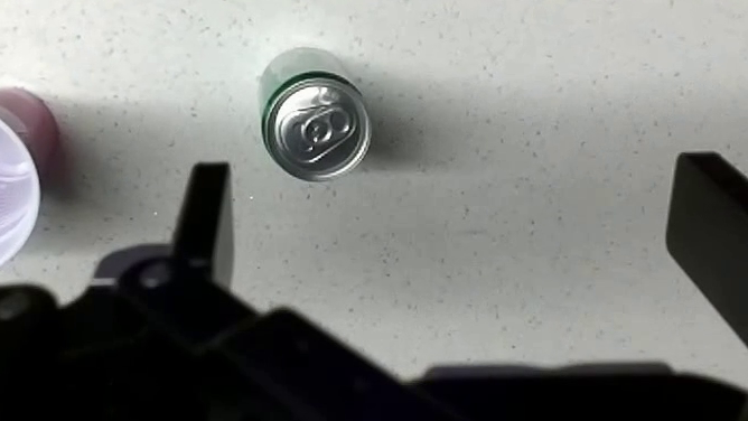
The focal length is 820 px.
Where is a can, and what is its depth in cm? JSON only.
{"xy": [314, 103], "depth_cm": 40.6}
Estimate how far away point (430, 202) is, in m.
0.532
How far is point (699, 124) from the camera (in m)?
0.531
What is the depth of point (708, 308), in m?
0.557
